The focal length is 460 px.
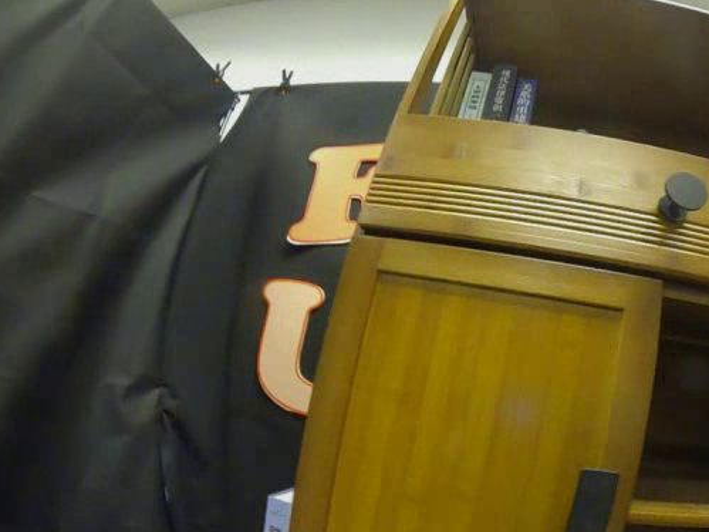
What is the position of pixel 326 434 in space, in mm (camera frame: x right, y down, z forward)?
(-27, 148, 337)

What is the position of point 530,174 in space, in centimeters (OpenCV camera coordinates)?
(13.7, -8.7, 34.0)

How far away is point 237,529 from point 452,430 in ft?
2.758

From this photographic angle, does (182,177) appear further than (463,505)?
Yes

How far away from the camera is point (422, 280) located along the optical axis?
0.342m

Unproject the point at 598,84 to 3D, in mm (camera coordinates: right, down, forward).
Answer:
(378, -362, 626)

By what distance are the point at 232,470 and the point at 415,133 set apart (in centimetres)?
87.9

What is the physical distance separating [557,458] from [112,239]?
88.8 centimetres

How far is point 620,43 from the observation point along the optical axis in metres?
0.530

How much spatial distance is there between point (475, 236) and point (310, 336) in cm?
63.4

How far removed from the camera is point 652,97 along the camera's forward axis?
594 mm

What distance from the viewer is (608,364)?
0.284m

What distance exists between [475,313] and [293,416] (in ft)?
2.227

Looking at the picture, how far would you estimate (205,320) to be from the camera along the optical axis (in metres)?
0.957

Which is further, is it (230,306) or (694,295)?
(230,306)

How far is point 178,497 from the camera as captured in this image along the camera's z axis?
831mm

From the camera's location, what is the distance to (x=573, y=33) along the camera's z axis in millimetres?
553

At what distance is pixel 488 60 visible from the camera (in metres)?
0.668

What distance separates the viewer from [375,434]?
1.068ft

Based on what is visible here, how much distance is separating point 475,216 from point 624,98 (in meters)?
0.534
